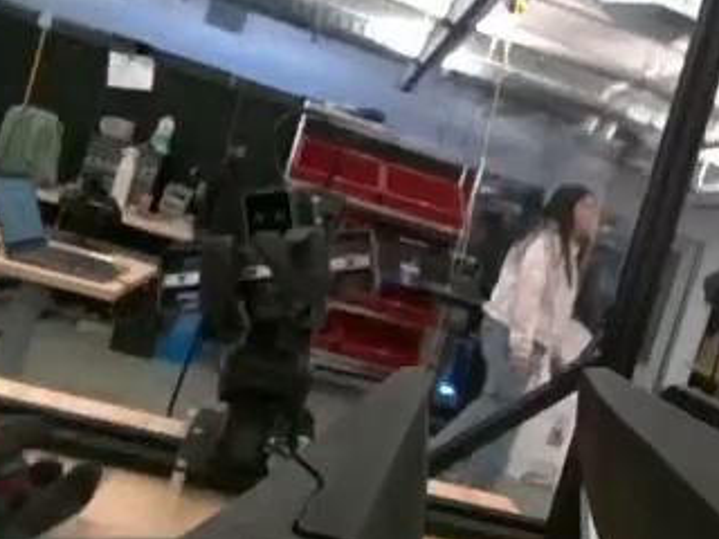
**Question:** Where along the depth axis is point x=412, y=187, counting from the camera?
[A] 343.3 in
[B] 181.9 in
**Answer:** [B] 181.9 in

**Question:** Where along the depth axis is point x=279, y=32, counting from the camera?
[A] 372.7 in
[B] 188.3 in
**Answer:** [B] 188.3 in

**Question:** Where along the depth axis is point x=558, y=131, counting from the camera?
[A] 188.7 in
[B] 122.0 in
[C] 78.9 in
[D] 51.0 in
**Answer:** [A] 188.7 in

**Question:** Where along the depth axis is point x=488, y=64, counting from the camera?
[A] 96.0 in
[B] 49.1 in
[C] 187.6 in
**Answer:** [C] 187.6 in

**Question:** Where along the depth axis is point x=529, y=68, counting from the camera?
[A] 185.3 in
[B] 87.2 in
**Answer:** [A] 185.3 in

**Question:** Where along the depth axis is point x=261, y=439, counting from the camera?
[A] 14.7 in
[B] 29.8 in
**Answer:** [B] 29.8 in

